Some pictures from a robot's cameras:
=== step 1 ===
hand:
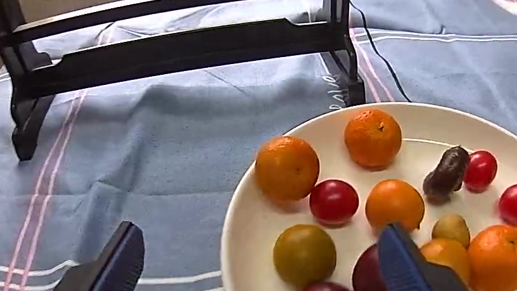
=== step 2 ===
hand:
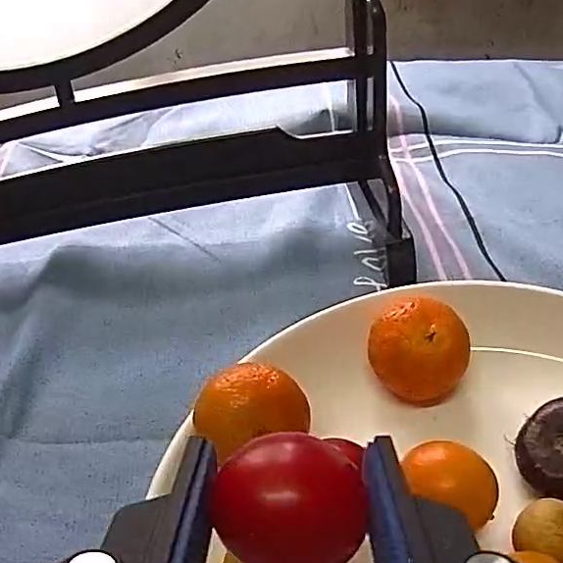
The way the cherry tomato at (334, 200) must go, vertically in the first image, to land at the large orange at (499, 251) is down.
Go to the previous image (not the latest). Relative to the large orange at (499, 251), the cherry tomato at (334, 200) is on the left in the image.
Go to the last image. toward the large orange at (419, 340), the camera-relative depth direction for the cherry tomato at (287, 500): farther
